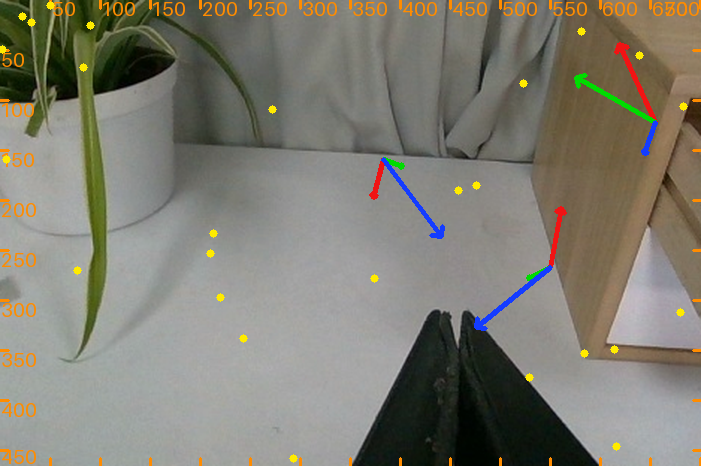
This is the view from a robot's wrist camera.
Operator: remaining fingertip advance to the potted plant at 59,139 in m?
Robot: roughly 0.350 m
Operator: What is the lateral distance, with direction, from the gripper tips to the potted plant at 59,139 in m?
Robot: left: 0.262 m
